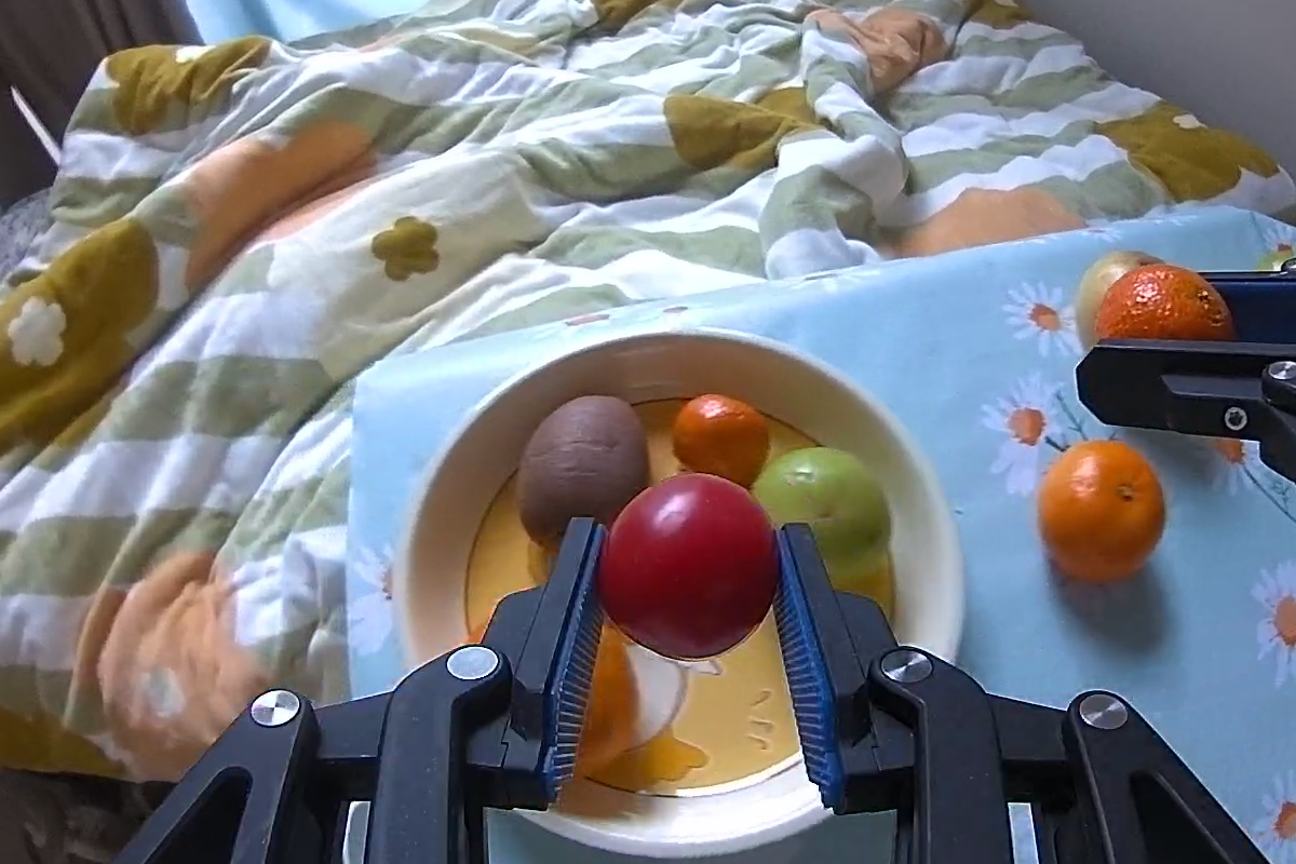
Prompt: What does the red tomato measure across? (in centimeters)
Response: 3cm

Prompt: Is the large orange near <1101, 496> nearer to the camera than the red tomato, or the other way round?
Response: the red tomato

